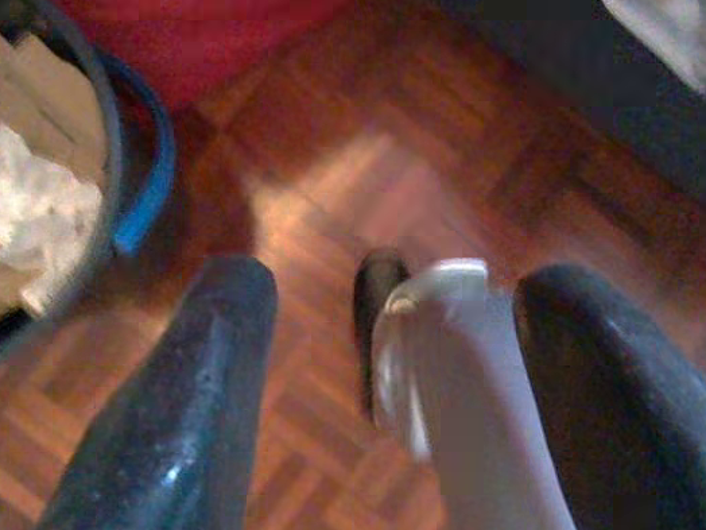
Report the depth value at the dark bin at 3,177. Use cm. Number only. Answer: 47.1
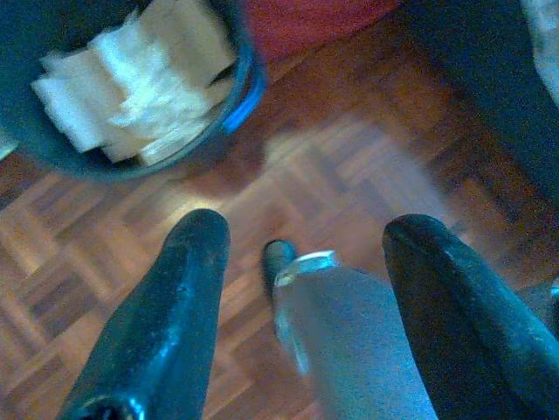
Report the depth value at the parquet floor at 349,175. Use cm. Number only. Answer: 65.0
